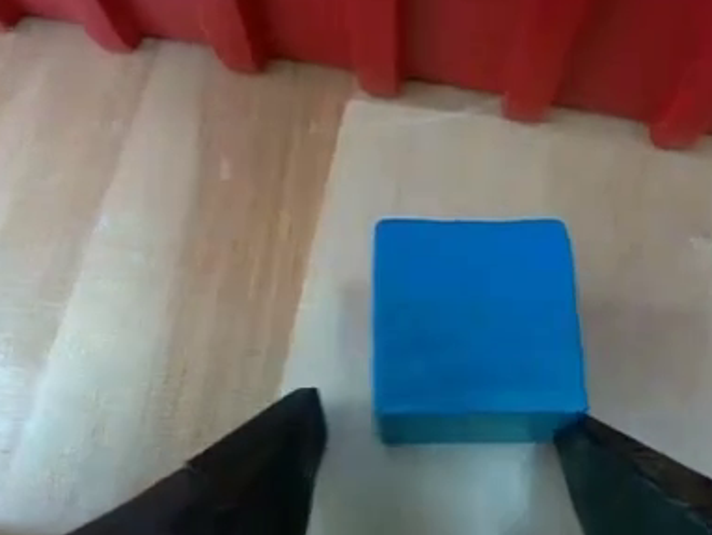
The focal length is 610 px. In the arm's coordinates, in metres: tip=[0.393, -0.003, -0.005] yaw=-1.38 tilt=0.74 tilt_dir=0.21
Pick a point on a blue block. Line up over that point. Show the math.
Blue block: at (478, 325)
Where the gripper would land: (432, 416)
Gap right in the image: about 0.006 m
Gap up in the image: about 0.009 m
Image right, in the arm's axes = (cos(yaw), sin(yaw)) = (cos(-1.38), sin(-1.38)) = (0.190, -0.982)
Image up, in the arm's axes = (-sin(yaw), cos(yaw)) = (0.982, 0.190)
Move = gap right * image right + gap up * image up = 0.006 * (0.190, -0.982) + 0.009 * (0.982, 0.190) = (0.010, -0.004) m
New position = tip + move = (0.393, -0.003) + (0.010, -0.004) = (0.403, -0.007) m
Length of the move = sqrt(0.010^2 + (-0.004)^2) = 0.011 m
Lined up before moving (within 0.02 m)? 0.011 < 0.02, so yes
